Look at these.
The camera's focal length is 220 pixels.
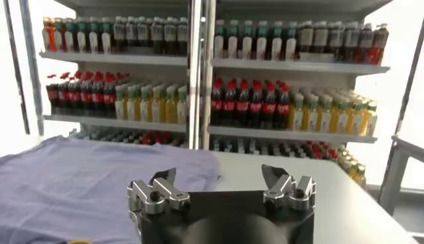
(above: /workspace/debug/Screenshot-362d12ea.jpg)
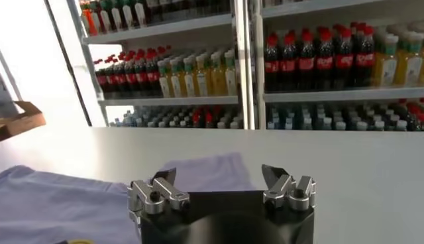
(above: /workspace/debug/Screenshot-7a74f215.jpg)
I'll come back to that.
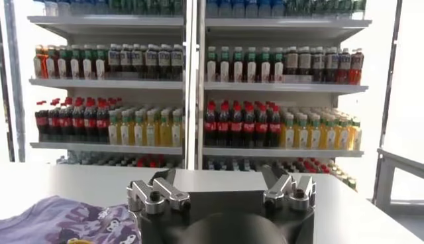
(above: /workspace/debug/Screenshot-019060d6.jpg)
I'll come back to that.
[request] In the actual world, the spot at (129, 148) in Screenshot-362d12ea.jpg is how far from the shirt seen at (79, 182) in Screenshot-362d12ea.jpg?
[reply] 127 millimetres.
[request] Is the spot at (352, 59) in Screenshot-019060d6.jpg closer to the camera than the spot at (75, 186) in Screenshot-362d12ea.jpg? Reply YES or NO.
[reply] NO.
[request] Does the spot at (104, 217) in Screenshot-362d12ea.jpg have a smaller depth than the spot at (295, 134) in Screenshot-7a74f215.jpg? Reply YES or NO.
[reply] YES.
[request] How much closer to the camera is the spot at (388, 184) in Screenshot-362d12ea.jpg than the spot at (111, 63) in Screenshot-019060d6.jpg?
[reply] 463 millimetres.
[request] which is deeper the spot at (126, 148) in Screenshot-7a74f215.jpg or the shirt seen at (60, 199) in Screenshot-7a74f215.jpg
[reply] The spot at (126, 148) in Screenshot-7a74f215.jpg.
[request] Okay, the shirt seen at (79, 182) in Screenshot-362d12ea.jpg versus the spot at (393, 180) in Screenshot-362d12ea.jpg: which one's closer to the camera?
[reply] The shirt seen at (79, 182) in Screenshot-362d12ea.jpg.
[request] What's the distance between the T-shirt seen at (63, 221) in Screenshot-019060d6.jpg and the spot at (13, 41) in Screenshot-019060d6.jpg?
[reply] 2209 millimetres.
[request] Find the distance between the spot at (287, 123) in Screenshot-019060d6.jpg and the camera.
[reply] 1199 millimetres.
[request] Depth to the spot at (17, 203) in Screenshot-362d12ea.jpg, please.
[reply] 332 millimetres.
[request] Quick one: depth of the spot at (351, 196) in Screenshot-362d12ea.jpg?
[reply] 372 millimetres.
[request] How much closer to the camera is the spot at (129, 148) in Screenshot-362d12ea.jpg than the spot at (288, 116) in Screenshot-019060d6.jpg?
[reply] 706 millimetres.
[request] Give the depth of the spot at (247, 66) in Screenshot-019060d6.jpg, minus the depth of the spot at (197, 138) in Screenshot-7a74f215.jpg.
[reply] 688 millimetres.
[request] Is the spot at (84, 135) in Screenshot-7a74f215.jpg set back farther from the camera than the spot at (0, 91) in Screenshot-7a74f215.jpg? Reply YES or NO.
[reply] NO.
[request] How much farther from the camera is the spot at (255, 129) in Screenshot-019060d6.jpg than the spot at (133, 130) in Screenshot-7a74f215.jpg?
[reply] 590 millimetres.
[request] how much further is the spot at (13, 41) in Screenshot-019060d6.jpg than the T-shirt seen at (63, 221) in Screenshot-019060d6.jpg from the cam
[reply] 1454 millimetres.
